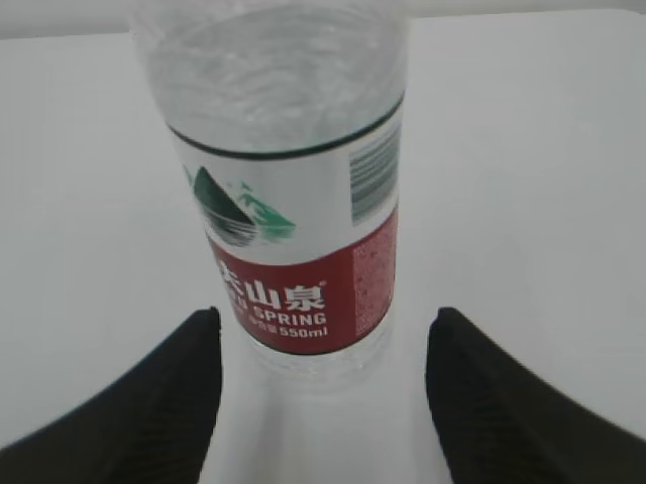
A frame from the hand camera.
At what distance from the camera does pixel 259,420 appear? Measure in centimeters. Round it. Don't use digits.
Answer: Twenty centimetres.
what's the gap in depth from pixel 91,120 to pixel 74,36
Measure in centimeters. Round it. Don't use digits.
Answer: Ten centimetres.
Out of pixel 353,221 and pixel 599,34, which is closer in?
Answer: Pixel 353,221.
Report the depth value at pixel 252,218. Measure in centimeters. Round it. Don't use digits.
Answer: Thirteen centimetres.
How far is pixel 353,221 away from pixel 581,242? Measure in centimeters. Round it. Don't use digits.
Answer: Sixteen centimetres.
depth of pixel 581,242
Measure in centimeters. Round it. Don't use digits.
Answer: Twenty-five centimetres.
